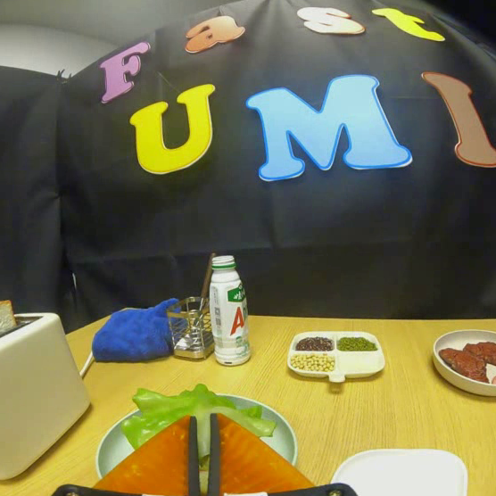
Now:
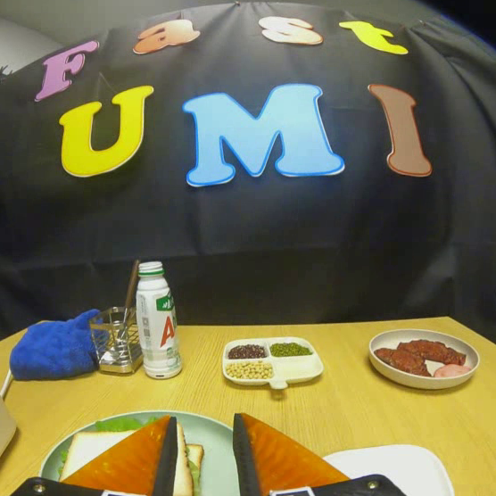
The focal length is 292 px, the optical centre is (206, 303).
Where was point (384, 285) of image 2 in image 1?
[456, 281]
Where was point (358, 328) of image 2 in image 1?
[428, 326]
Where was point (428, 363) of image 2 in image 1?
[490, 367]
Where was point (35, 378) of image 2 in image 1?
[114, 360]
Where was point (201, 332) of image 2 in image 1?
[274, 322]
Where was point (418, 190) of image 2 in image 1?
[488, 182]
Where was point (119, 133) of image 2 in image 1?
[189, 131]
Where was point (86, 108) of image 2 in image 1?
[154, 108]
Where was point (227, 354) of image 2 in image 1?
[294, 345]
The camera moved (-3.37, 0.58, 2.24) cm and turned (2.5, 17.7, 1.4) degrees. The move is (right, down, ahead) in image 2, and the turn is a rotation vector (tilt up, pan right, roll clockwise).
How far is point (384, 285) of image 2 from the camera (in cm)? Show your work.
Match in image 1: (456, 281)
Lens distortion: too large to triangulate
Estimated depth ≈ 59.7 cm
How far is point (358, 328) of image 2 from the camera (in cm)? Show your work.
Match in image 1: (428, 326)
Lens distortion: too large to triangulate
Estimated depth ≈ 59.6 cm
